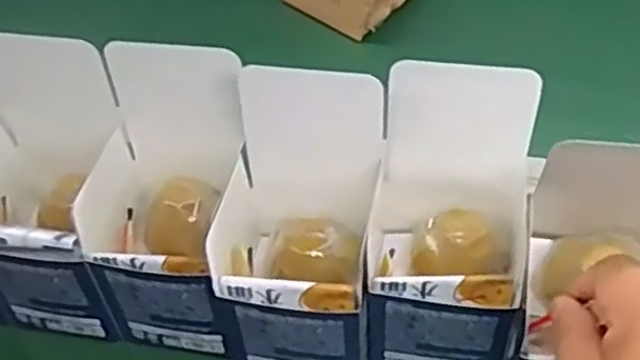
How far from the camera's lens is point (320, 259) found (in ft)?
1.414

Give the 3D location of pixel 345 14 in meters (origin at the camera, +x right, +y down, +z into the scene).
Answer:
(0.024, -0.151, 0.699)

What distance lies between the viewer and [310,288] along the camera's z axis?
1.360 feet

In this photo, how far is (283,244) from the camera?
0.446 metres

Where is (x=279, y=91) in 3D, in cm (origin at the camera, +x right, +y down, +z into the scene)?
(-2.2, -4.9, 42.3)

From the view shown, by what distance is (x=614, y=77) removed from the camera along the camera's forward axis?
2.639ft

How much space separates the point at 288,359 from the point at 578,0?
1.670 ft

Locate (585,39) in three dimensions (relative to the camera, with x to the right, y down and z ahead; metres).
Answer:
(0.276, -0.145, 0.790)

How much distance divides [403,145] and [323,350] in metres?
0.129

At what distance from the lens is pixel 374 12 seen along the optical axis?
2.305 ft

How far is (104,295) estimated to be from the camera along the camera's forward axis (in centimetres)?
47.0

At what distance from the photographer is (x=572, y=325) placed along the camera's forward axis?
0.359 meters

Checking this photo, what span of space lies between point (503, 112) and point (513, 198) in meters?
0.057

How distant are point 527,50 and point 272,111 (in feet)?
1.487

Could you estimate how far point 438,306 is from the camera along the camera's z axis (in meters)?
0.419

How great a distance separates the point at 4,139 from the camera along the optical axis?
47.4 centimetres
